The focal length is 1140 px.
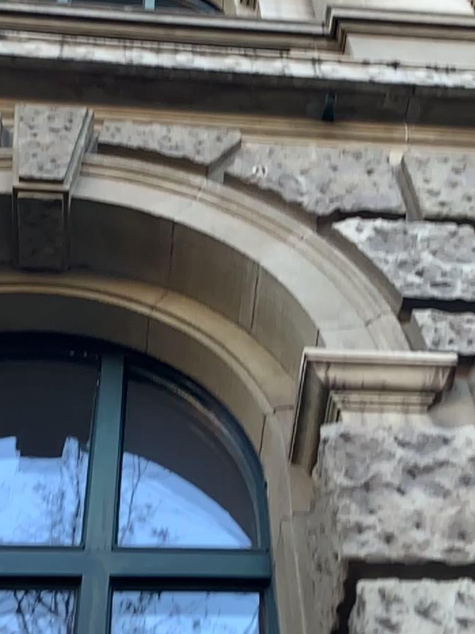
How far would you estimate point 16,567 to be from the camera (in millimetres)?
3304

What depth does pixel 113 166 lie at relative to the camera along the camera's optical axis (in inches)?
162

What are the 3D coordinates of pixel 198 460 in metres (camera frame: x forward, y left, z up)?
(4.46, 0.15, -0.55)

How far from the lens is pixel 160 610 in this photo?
3339 mm

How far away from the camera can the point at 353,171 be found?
4175mm

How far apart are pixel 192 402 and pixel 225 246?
1.97ft

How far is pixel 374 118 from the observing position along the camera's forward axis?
4508mm

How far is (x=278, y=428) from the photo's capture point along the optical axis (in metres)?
3.58

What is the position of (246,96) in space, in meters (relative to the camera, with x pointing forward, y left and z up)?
(4.47, -0.03, 0.87)

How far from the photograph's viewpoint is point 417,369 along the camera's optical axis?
10.6 feet

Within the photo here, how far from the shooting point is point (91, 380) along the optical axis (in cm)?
407

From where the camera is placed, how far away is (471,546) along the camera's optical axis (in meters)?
2.69

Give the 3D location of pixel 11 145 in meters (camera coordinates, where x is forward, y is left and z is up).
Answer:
(4.10, 0.82, 0.62)
